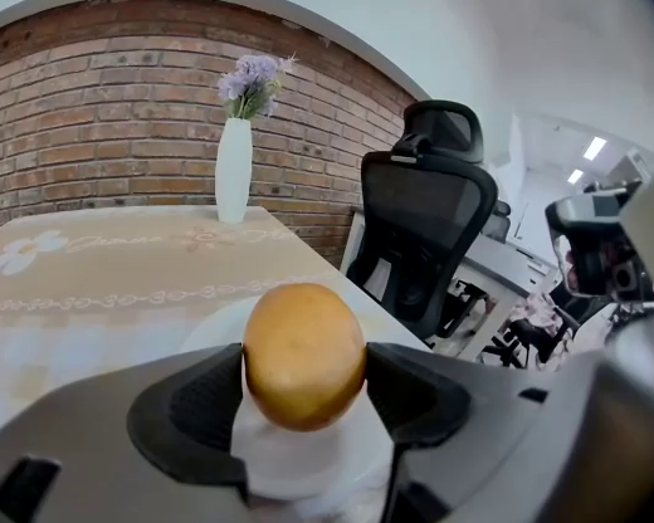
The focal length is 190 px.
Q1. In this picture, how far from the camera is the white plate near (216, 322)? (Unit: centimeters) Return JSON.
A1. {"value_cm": 14.0}

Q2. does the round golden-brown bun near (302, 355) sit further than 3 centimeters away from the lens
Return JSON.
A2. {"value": true}

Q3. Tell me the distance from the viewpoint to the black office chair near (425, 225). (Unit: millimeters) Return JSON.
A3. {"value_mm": 561}

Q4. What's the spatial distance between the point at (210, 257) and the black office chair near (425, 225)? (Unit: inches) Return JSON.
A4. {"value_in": 23.0}

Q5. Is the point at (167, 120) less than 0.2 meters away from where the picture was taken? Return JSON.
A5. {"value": false}

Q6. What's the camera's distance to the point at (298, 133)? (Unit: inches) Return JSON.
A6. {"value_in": 25.5}

